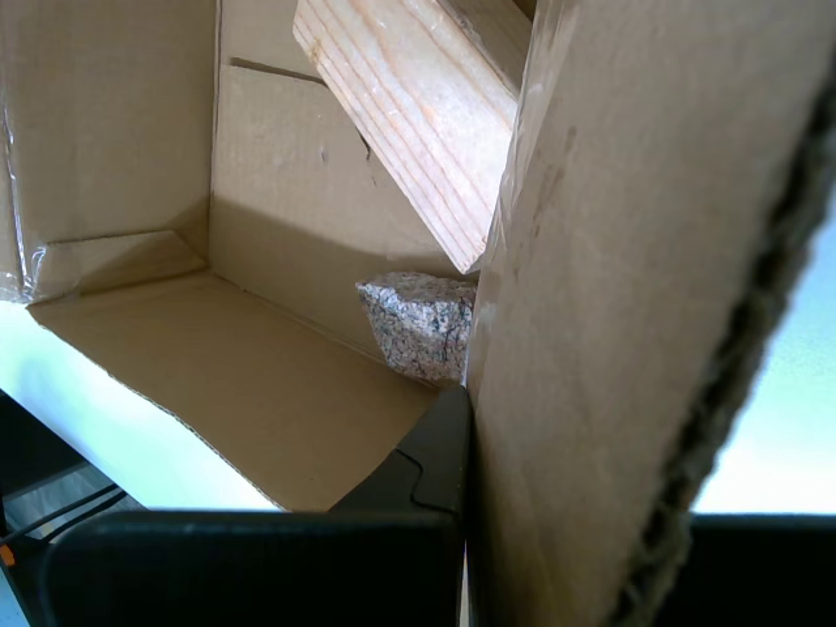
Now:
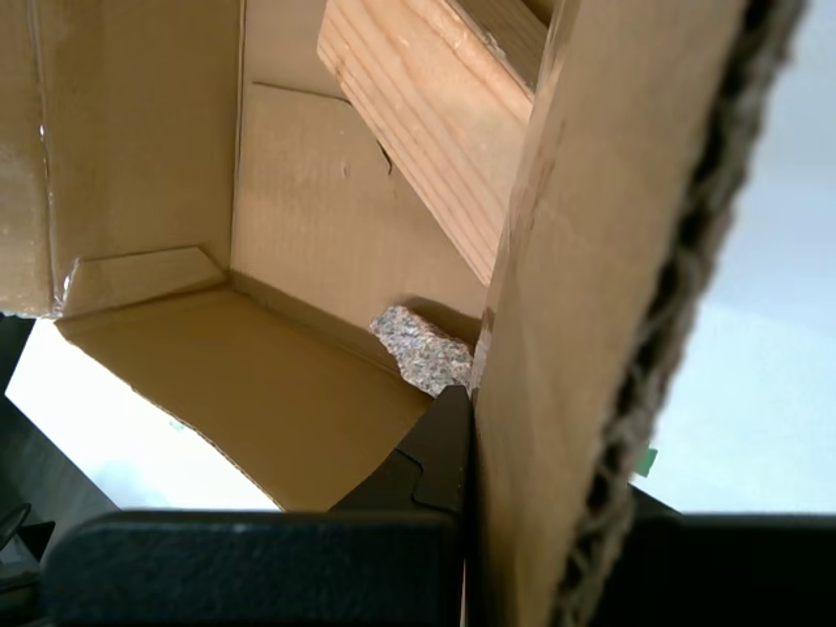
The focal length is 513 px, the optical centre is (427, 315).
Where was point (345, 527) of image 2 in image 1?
on the gripper
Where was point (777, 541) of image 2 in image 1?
on the gripper
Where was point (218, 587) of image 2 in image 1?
on the gripper
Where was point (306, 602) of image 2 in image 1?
on the gripper
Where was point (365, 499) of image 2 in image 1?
on the gripper
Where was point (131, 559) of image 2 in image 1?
on the gripper
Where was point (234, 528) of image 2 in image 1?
on the gripper
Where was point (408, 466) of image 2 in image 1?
on the gripper
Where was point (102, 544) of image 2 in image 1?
on the gripper
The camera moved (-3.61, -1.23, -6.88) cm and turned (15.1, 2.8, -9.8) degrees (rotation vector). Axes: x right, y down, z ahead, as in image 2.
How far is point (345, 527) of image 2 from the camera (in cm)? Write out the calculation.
Match in image 1: it moves with the camera, so can't triangulate
Depth by eye ≈ 3.5 cm
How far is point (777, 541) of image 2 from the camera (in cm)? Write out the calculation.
Match in image 1: it moves with the camera, so can't triangulate
Depth by eye ≈ 3.6 cm
